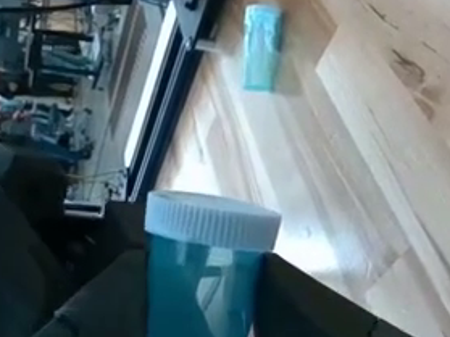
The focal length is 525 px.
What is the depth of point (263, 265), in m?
0.10
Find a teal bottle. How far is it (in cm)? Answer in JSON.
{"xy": [205, 313], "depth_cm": 9.8}
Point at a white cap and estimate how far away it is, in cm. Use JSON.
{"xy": [213, 221], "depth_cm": 9.4}
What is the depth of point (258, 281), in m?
0.10
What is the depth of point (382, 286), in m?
0.26
